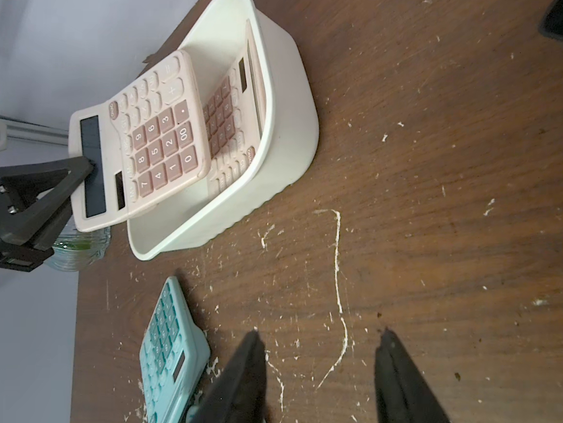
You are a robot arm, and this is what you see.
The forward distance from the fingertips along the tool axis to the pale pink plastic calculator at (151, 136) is 19.2 cm.
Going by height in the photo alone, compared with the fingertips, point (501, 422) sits lower.
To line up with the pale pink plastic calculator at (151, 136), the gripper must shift left.
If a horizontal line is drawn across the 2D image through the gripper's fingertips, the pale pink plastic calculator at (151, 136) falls above it.
